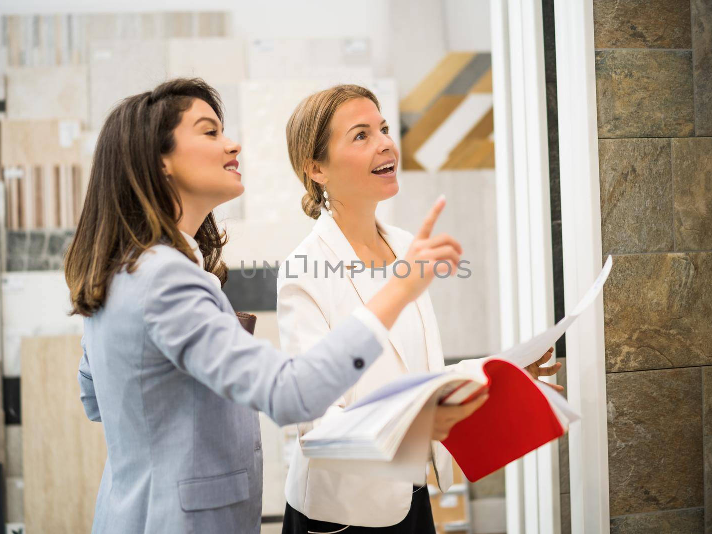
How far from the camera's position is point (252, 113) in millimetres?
2870

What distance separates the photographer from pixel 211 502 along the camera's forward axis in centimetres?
95

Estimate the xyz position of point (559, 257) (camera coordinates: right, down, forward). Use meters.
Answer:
(0.56, -0.03, 1.56)

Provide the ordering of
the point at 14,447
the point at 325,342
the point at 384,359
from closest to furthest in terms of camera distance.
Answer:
1. the point at 325,342
2. the point at 384,359
3. the point at 14,447

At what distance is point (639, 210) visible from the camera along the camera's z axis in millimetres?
1390

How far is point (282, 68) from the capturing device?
115 inches

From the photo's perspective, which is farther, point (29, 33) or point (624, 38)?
point (29, 33)

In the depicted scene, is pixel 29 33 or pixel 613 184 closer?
pixel 613 184

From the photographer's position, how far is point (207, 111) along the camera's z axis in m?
1.07

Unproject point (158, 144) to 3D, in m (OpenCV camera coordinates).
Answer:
(-0.35, -0.22, 1.00)

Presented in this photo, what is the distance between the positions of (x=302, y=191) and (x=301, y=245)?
65.7 inches

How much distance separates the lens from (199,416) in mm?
948

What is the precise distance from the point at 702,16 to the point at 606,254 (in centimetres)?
63

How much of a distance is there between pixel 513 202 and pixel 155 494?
1318 mm

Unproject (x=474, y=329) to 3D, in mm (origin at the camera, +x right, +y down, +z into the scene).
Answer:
(618, 326, 2969)

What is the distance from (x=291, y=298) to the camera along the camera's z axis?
118 centimetres

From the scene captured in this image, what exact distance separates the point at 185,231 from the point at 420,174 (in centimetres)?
207

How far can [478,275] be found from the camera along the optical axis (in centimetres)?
298

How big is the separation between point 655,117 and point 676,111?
2.2 inches

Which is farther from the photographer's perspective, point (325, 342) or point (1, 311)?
point (1, 311)

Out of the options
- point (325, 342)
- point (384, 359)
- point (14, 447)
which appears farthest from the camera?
point (14, 447)

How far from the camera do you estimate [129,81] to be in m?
2.88

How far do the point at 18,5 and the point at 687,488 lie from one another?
358 cm
